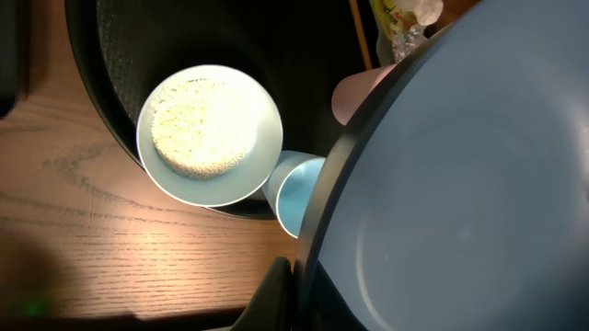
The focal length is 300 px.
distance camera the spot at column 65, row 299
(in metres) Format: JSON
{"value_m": 0.280}

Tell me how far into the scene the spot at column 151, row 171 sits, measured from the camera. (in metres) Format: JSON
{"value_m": 0.241}

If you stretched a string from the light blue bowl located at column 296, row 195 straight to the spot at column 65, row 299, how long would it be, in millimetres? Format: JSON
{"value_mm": 240}

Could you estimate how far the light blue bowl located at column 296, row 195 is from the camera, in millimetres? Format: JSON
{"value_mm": 300}

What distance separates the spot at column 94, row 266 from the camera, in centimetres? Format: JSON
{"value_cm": 28.4}

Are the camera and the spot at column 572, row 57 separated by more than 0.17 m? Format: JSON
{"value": false}

